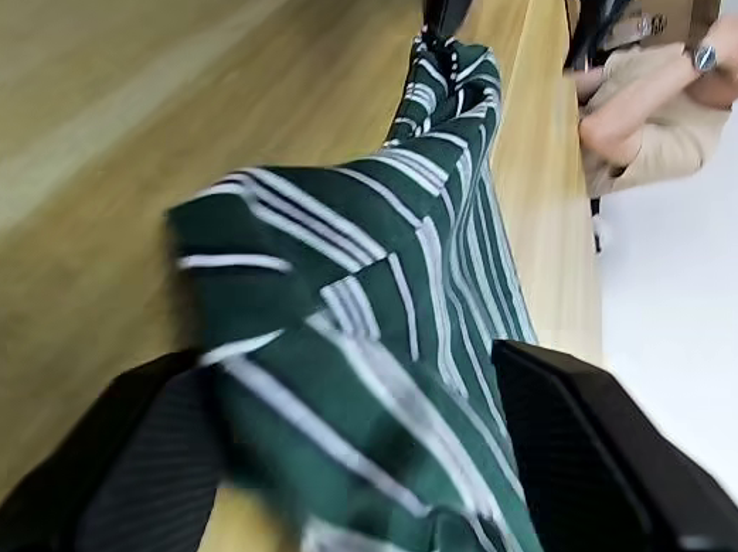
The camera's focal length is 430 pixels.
Operator: What's the range from the camera to the point at 352,333?
Robot: About 11.8 cm.
Operator: What's the range from the camera to the point at 140,51?
Robot: About 9.7 cm.
Operator: What's the range from the camera to the point at 517,433?
Robot: About 8.6 cm.
Operator: What's the range from the camera to the point at 166,310?
Robot: About 8.8 cm.
Operator: What's the range from the camera to the point at 64,258?
Robot: About 7.7 cm.
Operator: What's the range from the camera to the point at 208,217?
Robot: About 9.7 cm.
Operator: In this picture, how far from the camera is the point at 233,112?
Robot: It's about 11.6 cm away.
Operator: Estimate how far the point at 208,217 lies from the point at 64,258 in the physical scene.
Robot: My estimate is 2.9 cm.
